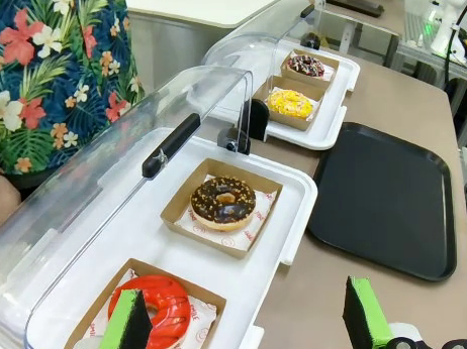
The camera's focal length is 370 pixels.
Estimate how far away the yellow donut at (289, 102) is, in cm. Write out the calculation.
Physical size ≈ 9.1 cm
Edge pixels: (269, 98), (312, 108)
Size in the image = √((312 - 269)² + (108 - 98)²) = 44 px
Distance = focal length · physical size / size in the image = 370 · 9.1 / 44 = 76.5 cm
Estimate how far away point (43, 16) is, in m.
0.447
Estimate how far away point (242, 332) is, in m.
0.400
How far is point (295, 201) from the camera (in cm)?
56.0
